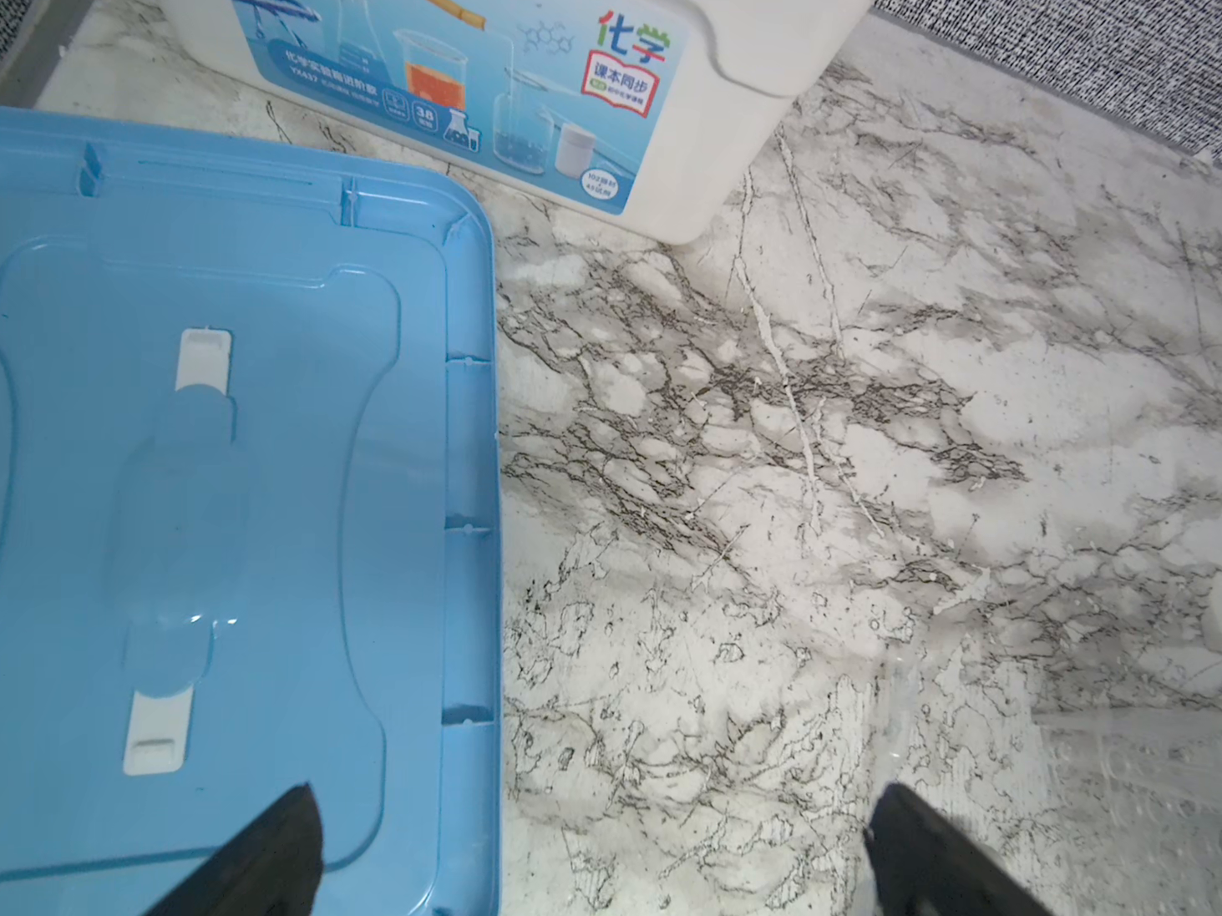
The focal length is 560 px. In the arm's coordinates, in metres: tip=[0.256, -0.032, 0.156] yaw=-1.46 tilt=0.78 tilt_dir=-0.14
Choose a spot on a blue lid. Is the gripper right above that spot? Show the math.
Blue lid: pixel (137, 544)
Going straight down, the gripper lands at: (502, 738)
Gap right in the picture ≈ -0.142 m
Gap up in the picture ≈ 0.070 m
Picture right, in the arm's axes = (cos(yaw), sin(yaw)) = (cos(-1.46), sin(-1.46)) = (0.111, -0.994)
Picture up, in the arm's axes = (-sin(yaw), cos(yaw)) = (0.994, 0.111)
Move = gap right × picture right + gap up × picture up = -0.142 × (0.111, -0.994) + 0.070 × (0.994, 0.111) = (0.054, 0.149) m
New position = tip + move = (0.256, -0.032) + (0.054, 0.149) = (0.310, 0.117) m
Length of the move = √(0.054² + 0.149²) = 0.158 m
Lined up (within 0.02 m)? 0.158 ≥ 0.02, so no
